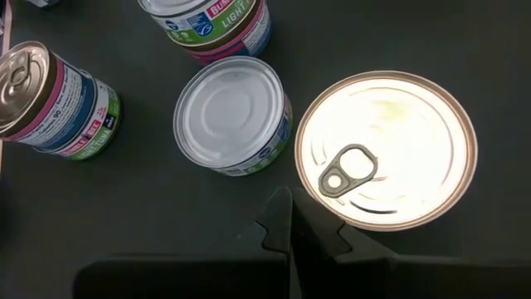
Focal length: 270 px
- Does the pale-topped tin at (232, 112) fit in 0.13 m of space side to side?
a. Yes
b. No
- a
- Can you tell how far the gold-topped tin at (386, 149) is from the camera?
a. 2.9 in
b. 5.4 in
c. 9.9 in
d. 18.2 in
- b
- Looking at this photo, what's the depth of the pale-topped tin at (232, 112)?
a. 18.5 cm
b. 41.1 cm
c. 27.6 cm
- a
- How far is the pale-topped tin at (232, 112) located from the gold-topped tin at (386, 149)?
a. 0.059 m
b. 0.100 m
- b
